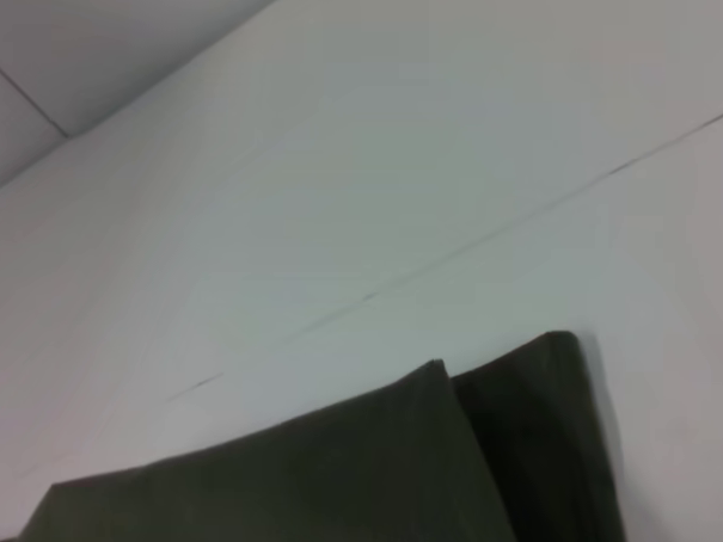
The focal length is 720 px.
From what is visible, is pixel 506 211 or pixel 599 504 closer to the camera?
pixel 599 504

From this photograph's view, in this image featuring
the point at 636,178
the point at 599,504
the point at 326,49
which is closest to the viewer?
the point at 599,504

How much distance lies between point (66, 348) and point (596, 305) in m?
0.401

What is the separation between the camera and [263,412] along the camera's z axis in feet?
1.173

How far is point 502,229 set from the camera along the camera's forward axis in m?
0.352

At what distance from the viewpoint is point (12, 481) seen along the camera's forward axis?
452 mm

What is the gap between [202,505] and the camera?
0.329 meters

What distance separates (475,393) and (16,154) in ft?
2.829

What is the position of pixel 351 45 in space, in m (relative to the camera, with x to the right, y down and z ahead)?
(-0.008, -0.194, 0.628)

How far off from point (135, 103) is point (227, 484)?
2.226 feet

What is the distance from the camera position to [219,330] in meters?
0.435

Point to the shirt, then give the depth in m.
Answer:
[334, 474], 0.295 m

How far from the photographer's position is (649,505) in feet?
0.743

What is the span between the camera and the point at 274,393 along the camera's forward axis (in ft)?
1.191

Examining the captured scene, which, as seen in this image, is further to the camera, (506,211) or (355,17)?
(355,17)

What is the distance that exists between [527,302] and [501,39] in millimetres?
242

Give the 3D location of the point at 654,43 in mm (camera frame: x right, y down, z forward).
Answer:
(155, -121, 387)

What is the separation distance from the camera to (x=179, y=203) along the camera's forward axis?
608 mm
